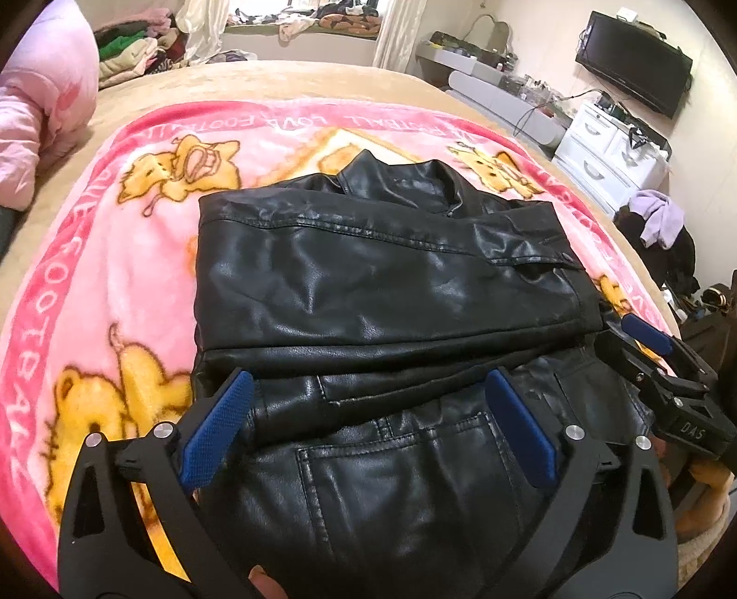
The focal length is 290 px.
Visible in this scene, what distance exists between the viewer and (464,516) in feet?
0.423

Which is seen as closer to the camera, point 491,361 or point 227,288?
point 227,288

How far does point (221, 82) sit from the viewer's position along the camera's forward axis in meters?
0.680

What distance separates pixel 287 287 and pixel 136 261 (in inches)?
6.92

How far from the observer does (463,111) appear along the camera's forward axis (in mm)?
883

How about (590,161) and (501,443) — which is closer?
(501,443)

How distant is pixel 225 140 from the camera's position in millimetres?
373

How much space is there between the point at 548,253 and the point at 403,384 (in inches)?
8.93

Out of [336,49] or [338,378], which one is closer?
[338,378]

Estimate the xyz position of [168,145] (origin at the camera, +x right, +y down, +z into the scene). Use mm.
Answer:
(-336, -256, 342)

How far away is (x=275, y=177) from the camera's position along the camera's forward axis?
0.329 meters

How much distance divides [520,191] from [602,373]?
1.230 ft

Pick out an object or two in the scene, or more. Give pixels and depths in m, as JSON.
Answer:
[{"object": "jacket", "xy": [381, 285], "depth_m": 0.200}]

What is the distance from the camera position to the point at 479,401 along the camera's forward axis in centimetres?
18.6

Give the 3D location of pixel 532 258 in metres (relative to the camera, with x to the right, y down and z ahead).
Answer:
(0.174, -0.043, 0.267)

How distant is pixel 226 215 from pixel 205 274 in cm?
6.2

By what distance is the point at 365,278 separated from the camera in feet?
0.654

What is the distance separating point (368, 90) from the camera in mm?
771
